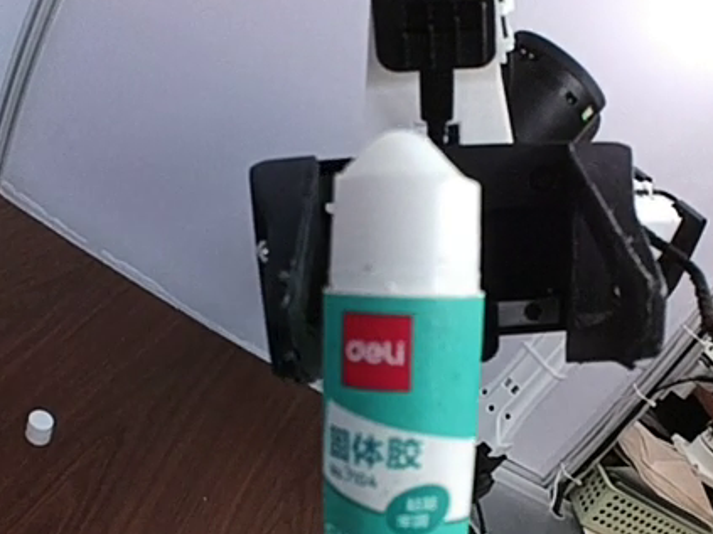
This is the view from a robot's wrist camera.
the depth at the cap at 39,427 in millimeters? About 434 mm
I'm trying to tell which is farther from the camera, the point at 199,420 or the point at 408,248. The point at 199,420
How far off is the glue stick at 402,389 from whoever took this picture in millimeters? About 70 mm
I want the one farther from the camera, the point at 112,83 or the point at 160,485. The point at 112,83
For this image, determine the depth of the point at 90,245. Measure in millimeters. About 781 mm
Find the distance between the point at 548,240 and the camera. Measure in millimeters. About 178 mm
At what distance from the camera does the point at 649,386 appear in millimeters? About 714 mm
